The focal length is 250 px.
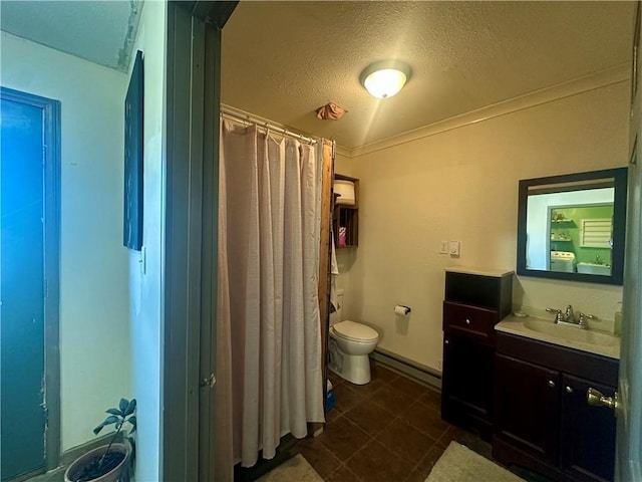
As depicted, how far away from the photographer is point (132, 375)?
1425mm

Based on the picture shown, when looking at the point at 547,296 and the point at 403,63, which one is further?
the point at 547,296

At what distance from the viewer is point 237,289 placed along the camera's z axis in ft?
4.66

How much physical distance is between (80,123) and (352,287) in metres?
2.67

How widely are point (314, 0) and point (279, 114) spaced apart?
1115mm

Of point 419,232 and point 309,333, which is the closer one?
point 309,333

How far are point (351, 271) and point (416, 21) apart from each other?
7.57ft

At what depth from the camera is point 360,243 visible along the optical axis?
9.60 ft

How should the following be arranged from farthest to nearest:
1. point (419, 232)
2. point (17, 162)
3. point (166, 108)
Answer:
1. point (419, 232)
2. point (17, 162)
3. point (166, 108)

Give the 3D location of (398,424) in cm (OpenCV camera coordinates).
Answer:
(57, 135, 184)

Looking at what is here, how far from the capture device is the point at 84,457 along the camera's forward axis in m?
1.28

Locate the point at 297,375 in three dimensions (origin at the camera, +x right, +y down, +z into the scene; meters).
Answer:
(-0.15, 0.85, 1.58)

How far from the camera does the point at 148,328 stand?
875 millimetres

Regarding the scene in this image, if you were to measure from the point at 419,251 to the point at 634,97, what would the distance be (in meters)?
1.82

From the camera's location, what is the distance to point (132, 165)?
114 centimetres

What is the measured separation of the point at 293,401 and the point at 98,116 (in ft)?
7.01

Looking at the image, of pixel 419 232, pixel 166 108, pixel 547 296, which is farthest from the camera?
pixel 419 232

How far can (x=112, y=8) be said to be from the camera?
3.71 feet

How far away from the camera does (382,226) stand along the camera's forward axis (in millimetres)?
2697

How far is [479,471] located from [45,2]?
326 centimetres

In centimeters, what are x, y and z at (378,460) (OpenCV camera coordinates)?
(36, 135, 154)

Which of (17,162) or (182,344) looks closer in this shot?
(182,344)

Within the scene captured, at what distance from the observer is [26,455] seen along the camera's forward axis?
4.52 feet
